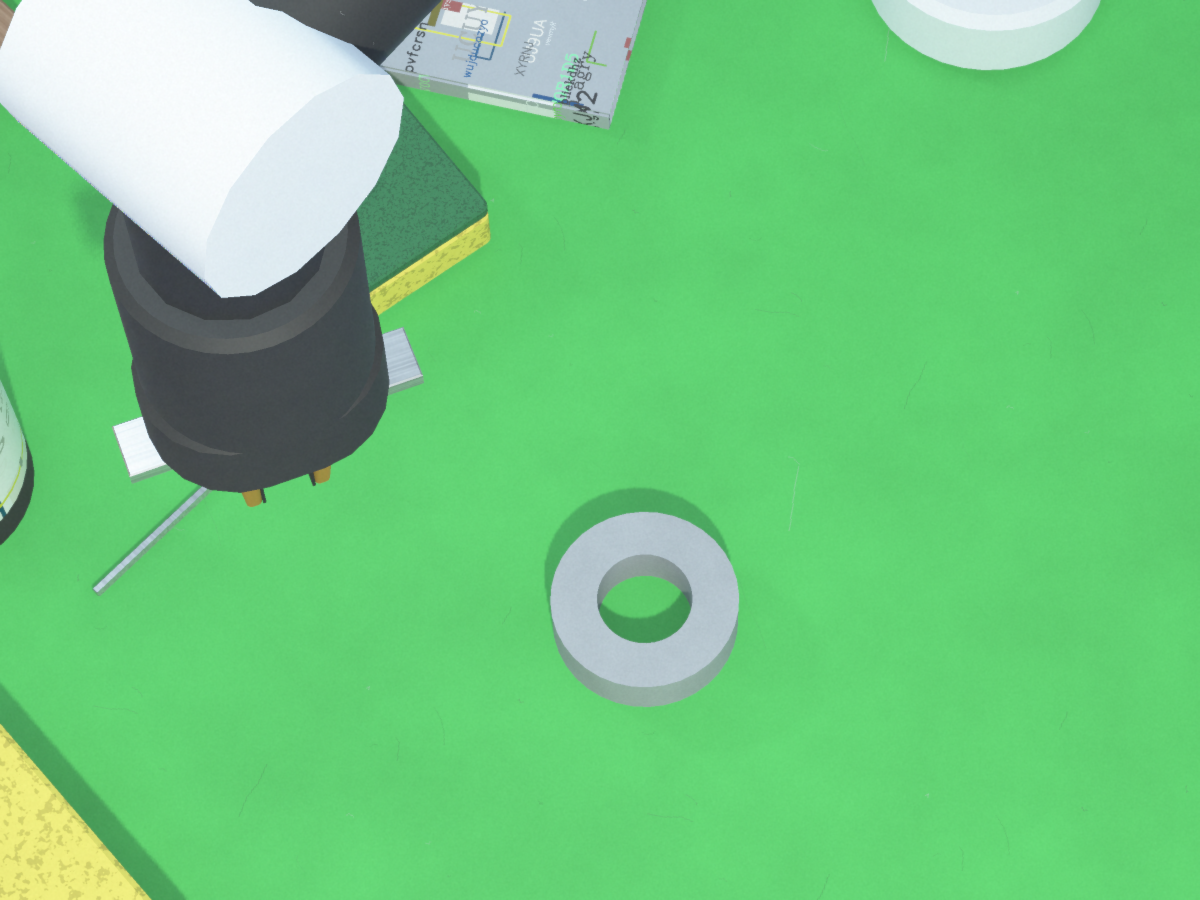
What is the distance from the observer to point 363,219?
3.803 feet

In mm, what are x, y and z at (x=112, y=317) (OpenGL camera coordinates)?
(-173, 47, -1175)

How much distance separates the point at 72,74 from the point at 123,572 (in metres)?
0.367

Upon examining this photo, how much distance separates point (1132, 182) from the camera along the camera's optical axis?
1.189 m

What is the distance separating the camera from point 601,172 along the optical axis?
1.195 meters

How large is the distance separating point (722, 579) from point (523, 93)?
0.677 feet

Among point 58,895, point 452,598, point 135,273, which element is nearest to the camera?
point 135,273

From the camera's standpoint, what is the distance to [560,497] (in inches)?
44.97

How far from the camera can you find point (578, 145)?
1.200 m

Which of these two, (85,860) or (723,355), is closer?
(85,860)

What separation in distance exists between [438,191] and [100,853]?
0.872 feet

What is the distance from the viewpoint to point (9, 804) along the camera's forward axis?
106.0cm

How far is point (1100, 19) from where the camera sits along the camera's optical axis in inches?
47.92

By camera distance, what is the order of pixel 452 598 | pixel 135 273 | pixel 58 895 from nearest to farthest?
pixel 135 273 < pixel 58 895 < pixel 452 598

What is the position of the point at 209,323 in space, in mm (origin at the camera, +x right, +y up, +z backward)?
(-102, 33, -868)

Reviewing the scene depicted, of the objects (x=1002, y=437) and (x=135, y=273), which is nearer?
(x=135, y=273)

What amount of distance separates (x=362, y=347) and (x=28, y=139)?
1.099ft

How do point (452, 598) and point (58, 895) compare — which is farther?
point (452, 598)

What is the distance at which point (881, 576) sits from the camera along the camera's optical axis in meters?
1.127

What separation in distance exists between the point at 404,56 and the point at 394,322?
0.341 ft

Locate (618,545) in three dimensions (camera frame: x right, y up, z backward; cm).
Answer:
(0.6, -3.2, -111.4)

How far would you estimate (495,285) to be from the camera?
1177mm

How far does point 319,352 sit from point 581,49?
34.7 cm
